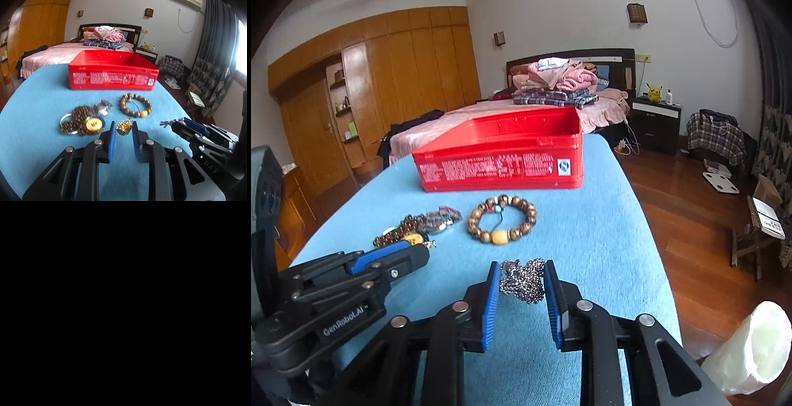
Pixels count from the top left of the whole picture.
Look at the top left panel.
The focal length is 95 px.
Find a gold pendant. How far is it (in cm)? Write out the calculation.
Position in the image: (124, 127)
Endpoints: (120, 135), (129, 117)
Size in pixels = sqrt((129 - 120)**2 + (135 - 117)**2) = 20 px
Physical size ~ 2.7 cm
Depth = focal length * physical size / size in pixels = 95 * 2.7 / 20 = 12.8 cm
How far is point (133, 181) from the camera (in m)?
0.09
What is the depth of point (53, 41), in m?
2.08
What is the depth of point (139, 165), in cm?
11.2
